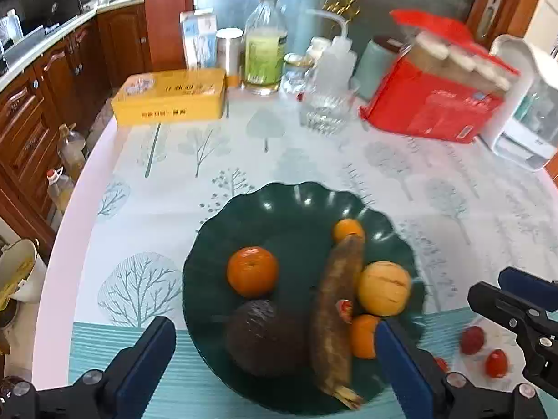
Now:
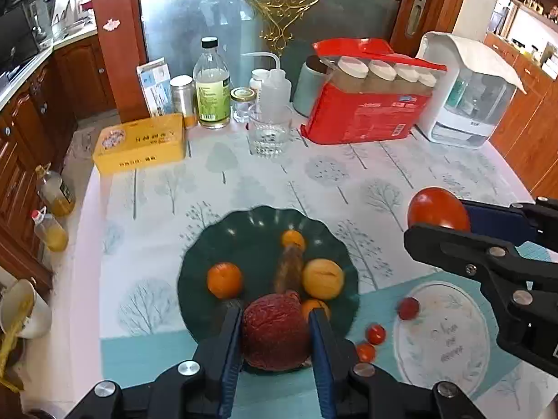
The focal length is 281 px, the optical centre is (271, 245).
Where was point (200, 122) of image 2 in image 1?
[245, 84]
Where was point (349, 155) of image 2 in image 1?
[412, 149]
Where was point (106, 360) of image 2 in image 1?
[76, 351]
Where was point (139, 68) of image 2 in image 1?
[183, 15]
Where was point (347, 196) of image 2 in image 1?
[411, 191]
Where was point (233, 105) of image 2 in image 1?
[285, 72]
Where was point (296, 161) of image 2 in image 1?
[354, 143]
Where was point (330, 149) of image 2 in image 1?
[392, 137]
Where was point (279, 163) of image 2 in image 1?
[334, 141]
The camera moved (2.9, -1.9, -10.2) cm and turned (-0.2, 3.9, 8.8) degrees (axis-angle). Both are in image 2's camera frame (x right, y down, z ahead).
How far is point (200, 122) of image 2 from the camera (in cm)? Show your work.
Same point in image 1: (245, 84)
Lens distortion: too large to triangulate
Depth by eye ≈ 54.9 cm
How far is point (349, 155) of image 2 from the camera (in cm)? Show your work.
Same point in image 1: (412, 149)
Lens distortion: too large to triangulate
Depth by eye ≈ 54.3 cm
